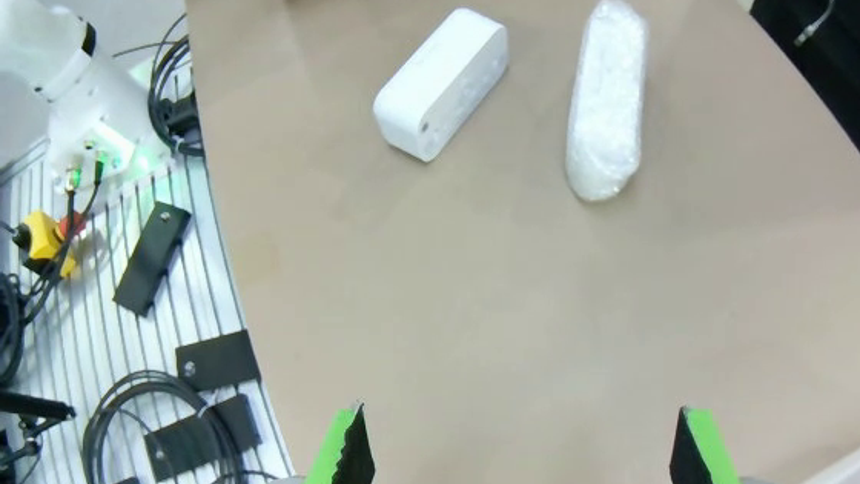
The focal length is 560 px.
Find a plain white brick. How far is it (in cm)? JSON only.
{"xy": [443, 83], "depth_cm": 43.7}
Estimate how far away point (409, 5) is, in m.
0.57
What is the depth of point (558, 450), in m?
0.40
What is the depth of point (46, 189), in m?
0.69
